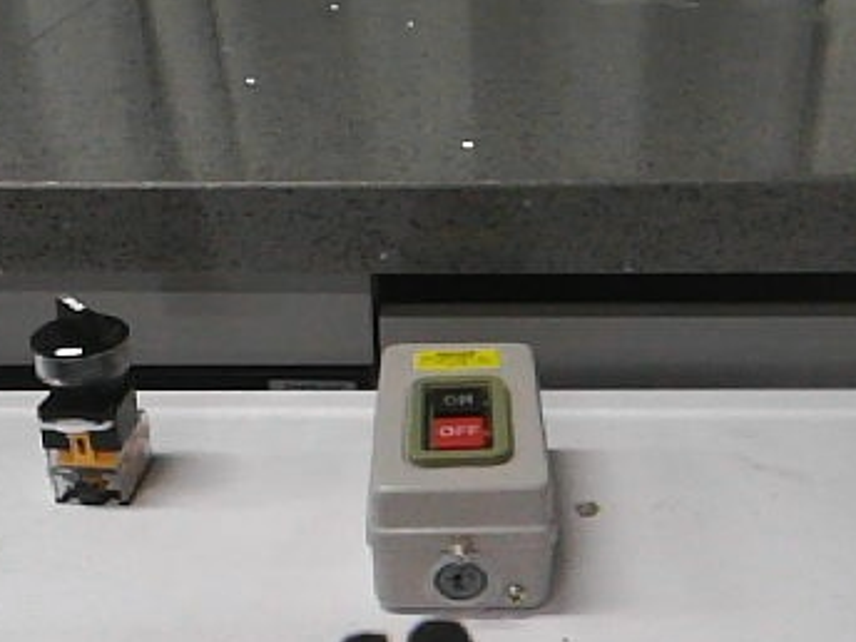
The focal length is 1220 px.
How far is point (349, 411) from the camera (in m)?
0.517
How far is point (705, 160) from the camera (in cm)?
49.5
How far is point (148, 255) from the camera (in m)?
0.500
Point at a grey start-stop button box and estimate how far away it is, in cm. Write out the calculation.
Location: (459, 488)
Endpoints: (372, 476), (551, 476)
Size in pixels = 551 - 372 = 179 px
Physical size: about 5.5 cm
Depth = focal length * physical size / size in pixels = 1220 * 5.5 / 179 = 37.5 cm
